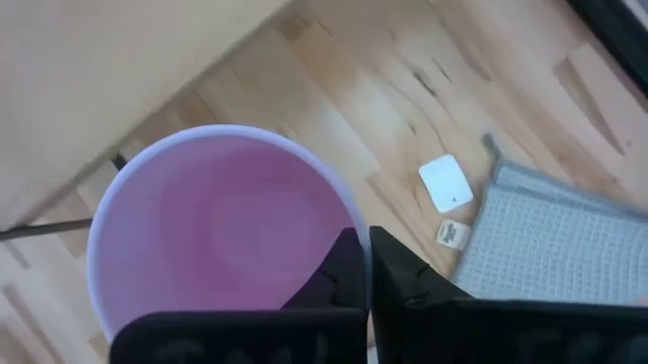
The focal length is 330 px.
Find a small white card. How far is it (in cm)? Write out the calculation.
Pixel: (441, 175)
Edge pixels: (434, 160), (457, 206)
Size in pixels = sqrt((457 - 434)^2 + (206 - 160)^2) = 51 px
Actual size: about 4.9 cm
Distance = focal length * actual size / size in pixels = 330 * 4.9 / 51 = 31.7 cm
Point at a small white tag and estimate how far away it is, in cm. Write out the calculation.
Pixel: (453, 234)
Edge pixels: (438, 229), (468, 240)
Size in pixels = sqrt((468 - 438)^2 + (240 - 229)^2) = 32 px
Actual size: about 2.8 cm
Distance = focal length * actual size / size in pixels = 330 * 2.8 / 32 = 28.9 cm
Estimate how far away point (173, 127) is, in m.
0.330
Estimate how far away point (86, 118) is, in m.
0.181
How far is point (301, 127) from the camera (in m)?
0.321
